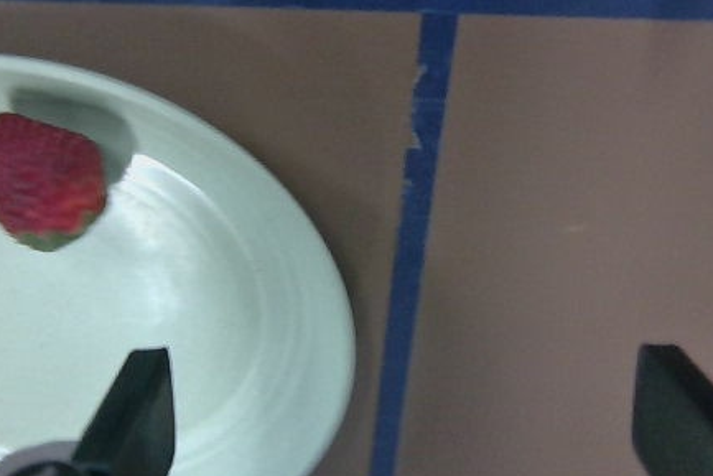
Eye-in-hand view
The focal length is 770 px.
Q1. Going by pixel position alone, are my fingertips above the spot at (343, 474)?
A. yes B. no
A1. A.

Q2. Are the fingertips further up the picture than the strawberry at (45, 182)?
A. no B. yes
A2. A.

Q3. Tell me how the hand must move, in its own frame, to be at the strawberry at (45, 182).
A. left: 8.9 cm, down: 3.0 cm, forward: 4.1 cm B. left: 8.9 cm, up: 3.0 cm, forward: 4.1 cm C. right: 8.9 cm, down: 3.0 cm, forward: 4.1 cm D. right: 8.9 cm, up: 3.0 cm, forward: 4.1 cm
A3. B.

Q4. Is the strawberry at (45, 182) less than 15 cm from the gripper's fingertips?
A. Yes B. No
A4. A.

